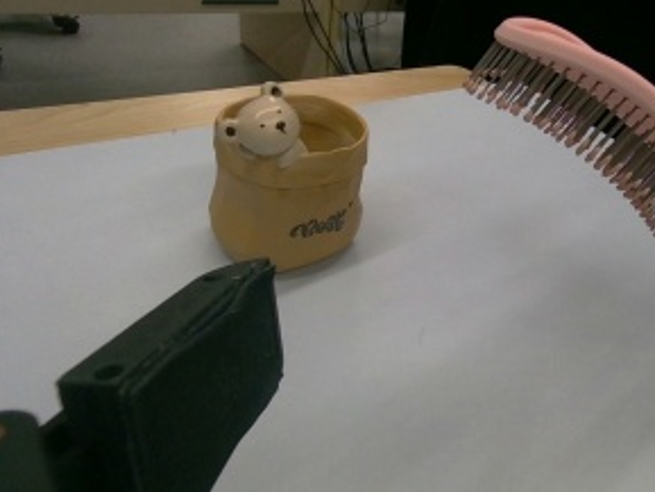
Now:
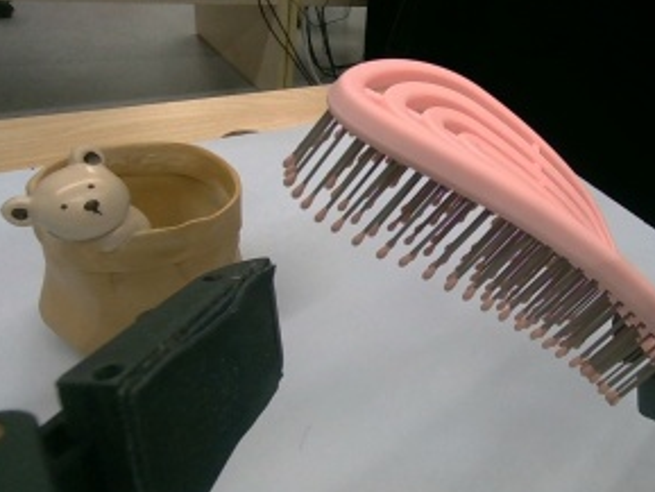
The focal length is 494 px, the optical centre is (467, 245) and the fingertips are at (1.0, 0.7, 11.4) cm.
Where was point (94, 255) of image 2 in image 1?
[270, 171]
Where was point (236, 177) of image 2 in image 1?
[364, 122]
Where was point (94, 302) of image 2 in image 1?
[264, 213]
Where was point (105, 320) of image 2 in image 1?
[269, 229]
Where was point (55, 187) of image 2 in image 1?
[254, 111]
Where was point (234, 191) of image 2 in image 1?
[362, 133]
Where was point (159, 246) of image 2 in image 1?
[315, 167]
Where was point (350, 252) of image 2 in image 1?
[436, 201]
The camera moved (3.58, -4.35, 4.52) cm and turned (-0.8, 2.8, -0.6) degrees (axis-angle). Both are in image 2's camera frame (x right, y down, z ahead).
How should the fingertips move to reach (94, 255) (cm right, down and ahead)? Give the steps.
In image 1: (270, 171)
Lens distortion: small
Corrected for the turn = (270, 171) rotated by (0.8, -2.8, 0.6) degrees = (242, 160)
Parallax in x = 242 - 94 = 148 px
Pixels from centre = 242 - 467 = -225 px
Depth = (focal length * move right - pixels from centre * move ahead) / parallax = (494 * 3.58 - (-225) * 4.52) / 148 = (1768.52 - (-1017)) / 148 = 2785.52 / 148 = 18.8 cm
Right of the camera ~ -14.4 cm
Down from the camera ~ 0.4 cm
From the fingertips = (right, down, depth) - fingertips = (-14.4, 0.4, 18.8) - (1.0, 0.7, 11.4) = (-15.4, -0.3, 7.4) cm
If I closed now, would that point be between the fingertips? no
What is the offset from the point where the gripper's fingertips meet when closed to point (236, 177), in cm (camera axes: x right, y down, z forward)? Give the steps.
In image 1: (364, 122)
Lens distortion: small
Corrected for the turn = (364, 122) rotated by (0.8, -2.8, 0.6) degrees = (339, 112)
Parallax in x = 339 - 236 = 103 px
Pixels from centre = 339 - 467 = -128 px
Depth = (focal length * move right - pixels from centre * move ahead) / parallax = (494 * 3.58 - (-128) * 4.52) / 103 = (1768.52 - (-578.56)) / 103 = 2347.08 / 103 = 22.8 cm
Right of the camera = (x - centre x) * depth / focal length = (236 - 467) * 22.8 / 494 = -10.7 cm
Down from the camera = (y - centre y) * depth / focal length = (177 - 245) * 22.8 / 494 = -3.1 cm
From the fingertips = (right, down, depth) - fingertips = (-10.7, -3.1, 22.8) - (1.0, 0.7, 11.4) = (-11.7, -3.8, 11.4) cm
If I closed now, would that point be between the fingertips? no
